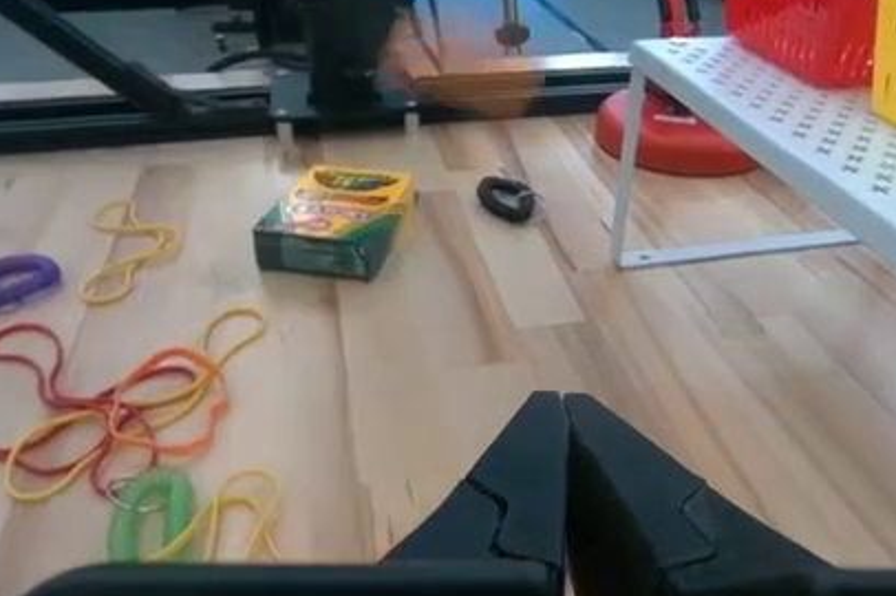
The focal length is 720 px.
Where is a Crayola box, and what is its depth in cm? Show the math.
Location: (325, 235)
Opposite edges: (267, 214), (399, 227)
Size in the image = √((399 − 267)² + (227 − 214)²) = 133 px
Real size ≈ 8.1 cm
Depth = focal length × real size / size in the image = 720 × 8.1 / 133 = 43.8 cm
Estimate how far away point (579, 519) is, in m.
0.086
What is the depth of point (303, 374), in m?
0.362
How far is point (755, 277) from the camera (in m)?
0.450
